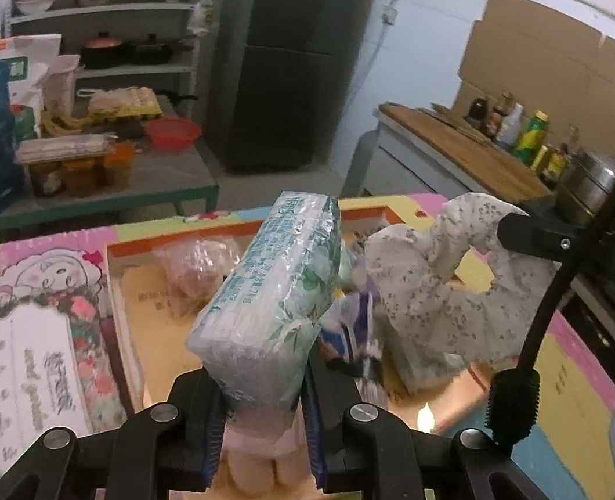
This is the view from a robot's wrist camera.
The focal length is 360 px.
### Range to point (x=199, y=85)?
A. 375.4 cm B. 198.8 cm
B

### Range to point (x=485, y=307)?
A. 7.2 cm B. 15.7 cm C. 3.3 cm
B

### Range to point (x=56, y=10)?
A. 107.0 cm B. 56.2 cm
A

### Range to point (x=325, y=186)?
A. 893.4 cm B. 216.2 cm C. 439.5 cm D. 1816.0 cm
B

### Range to point (x=256, y=99)?
A. 176.8 cm B. 803.3 cm C. 1712.3 cm D. 376.9 cm
A

### Range to point (x=506, y=484)?
A. 10.8 cm B. 2.7 cm C. 21.7 cm D. 5.4 cm
D

